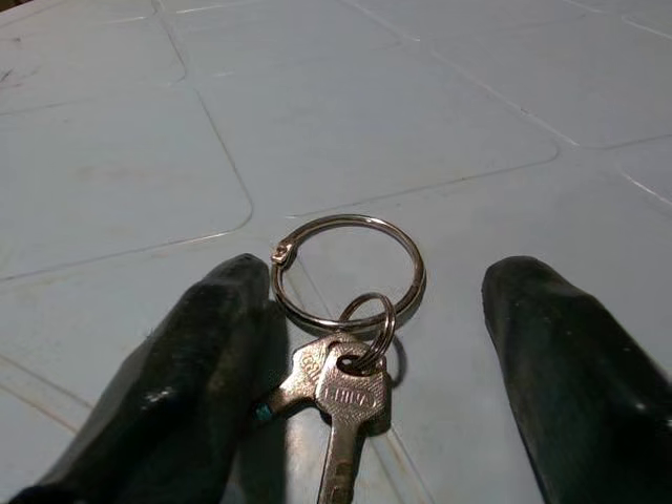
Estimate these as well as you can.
(1) Distance of point x=541, y=202 from the lens?
Solution: That's 0.131 metres.
(2) Distance of point x=189, y=353 from the lens?
Solution: That's 0.063 metres.
(3) Distance of point x=245, y=461 from the lens?
Solution: That's 0.086 metres.
